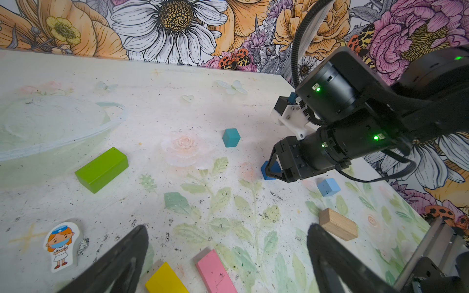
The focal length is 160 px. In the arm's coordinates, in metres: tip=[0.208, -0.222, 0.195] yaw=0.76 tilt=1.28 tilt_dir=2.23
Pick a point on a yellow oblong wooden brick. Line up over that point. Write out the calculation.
Yellow oblong wooden brick: at (165, 280)
Spot straight below the gripper: (184, 284)
Gap right in the picture ≈ -0.025 m
Gap up in the picture ≈ 0.001 m
Picture right, in the arm's axes = (cos(yaw), sin(yaw)) = (cos(0.76), sin(0.76)) = (0.725, 0.689)
Picture up, in the arm's axes = (-sin(yaw), cos(yaw)) = (-0.689, 0.725)
Move = gap right * picture right + gap up * picture up = -0.025 * (0.725, 0.689) + 0.001 * (-0.689, 0.725) = (-0.019, -0.017) m
New position = tip + move = (0.208, -0.222) + (-0.019, -0.017) = (0.189, -0.239) m
Length of the move = sqrt((-0.019)^2 + (-0.017)^2) = 0.025 m
Lined up before moving (within 0.02 m)? 0.025 >= 0.02, so no
